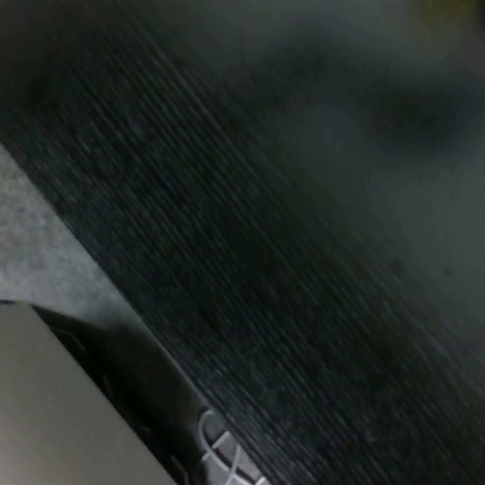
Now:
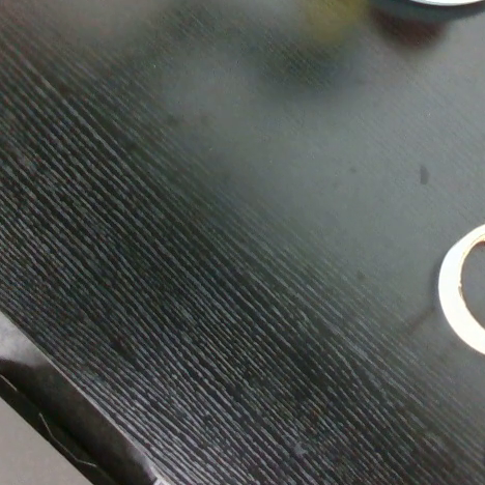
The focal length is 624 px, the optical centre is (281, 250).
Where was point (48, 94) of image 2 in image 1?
[162, 65]
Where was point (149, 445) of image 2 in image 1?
[225, 411]
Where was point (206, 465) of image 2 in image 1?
[277, 439]
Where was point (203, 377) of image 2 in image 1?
[282, 353]
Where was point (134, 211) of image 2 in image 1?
[232, 186]
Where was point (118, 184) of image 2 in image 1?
[219, 158]
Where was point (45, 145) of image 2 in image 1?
[154, 114]
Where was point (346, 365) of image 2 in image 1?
[425, 359]
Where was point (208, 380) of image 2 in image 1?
[287, 357]
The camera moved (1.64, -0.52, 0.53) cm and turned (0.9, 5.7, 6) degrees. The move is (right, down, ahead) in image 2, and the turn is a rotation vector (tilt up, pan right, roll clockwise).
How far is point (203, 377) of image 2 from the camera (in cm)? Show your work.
Match in image 1: (282, 353)
Lens distortion: small
Without the rotation = (282, 353) rotated by (-0.9, -5.7, -6) degrees = (231, 366)
Disparity in x = 231 - 203 = 28 px
Pixels from centre = 231 - 281 = -50 px
Depth = (focal length * move right - pixels from centre * move ahead) / disparity = (624 * 1.64 - (-50) * 0.53) / 28 = (1023.36 - (-26.5)) / 28 = 1049.86 / 28 = 37.5 cm
